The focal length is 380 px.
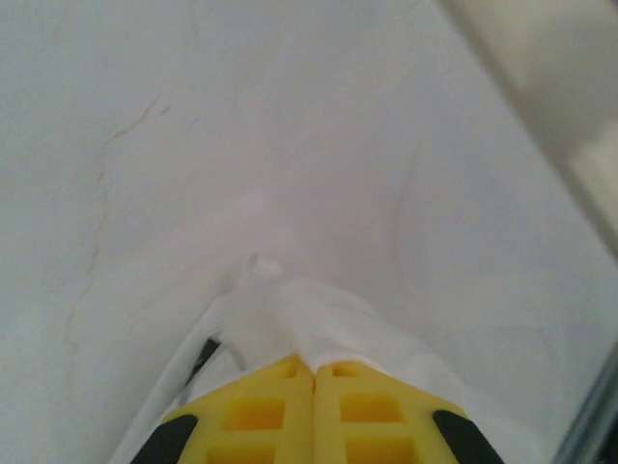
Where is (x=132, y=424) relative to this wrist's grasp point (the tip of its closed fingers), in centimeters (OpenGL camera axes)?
(-11.6, -9.0, -15.0)

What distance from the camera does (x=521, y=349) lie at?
0.40 metres

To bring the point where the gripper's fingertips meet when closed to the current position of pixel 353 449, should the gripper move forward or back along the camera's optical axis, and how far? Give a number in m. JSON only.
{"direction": "back", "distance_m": 0.035}

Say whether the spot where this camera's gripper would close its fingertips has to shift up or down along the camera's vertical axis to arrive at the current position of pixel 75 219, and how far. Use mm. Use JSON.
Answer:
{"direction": "up", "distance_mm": 43}

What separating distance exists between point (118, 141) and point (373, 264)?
0.775ft

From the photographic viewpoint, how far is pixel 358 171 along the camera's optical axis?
1.222ft

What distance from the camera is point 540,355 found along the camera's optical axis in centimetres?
40.3

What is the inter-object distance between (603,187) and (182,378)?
23.09 inches

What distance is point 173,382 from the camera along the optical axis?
0.852 feet

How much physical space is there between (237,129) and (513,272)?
1.088 feet

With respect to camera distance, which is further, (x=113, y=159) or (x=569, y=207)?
(x=569, y=207)

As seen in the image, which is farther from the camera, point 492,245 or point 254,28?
point 492,245

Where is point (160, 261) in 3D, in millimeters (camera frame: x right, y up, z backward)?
(-110, -22, -279)

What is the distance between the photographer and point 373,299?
34.0cm

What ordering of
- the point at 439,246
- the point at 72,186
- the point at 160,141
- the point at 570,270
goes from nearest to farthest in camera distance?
the point at 72,186
the point at 160,141
the point at 439,246
the point at 570,270

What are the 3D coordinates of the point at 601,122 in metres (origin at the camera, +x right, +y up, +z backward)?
(0.379, 0.142, -0.488)

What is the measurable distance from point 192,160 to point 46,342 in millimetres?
163

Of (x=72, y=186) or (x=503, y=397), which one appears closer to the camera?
(x=72, y=186)

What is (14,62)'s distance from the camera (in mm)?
276

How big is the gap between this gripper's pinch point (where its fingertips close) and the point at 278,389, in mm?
22

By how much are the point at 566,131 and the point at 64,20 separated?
598mm

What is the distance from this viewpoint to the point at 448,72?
0.47 meters

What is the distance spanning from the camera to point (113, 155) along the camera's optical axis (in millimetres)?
286

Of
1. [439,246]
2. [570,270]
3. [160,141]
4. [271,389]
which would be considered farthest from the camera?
[570,270]

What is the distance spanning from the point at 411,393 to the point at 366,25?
45.4cm

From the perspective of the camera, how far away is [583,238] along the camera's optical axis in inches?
19.19

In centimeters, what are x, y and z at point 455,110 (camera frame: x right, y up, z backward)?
(17.5, 14.5, -45.4)
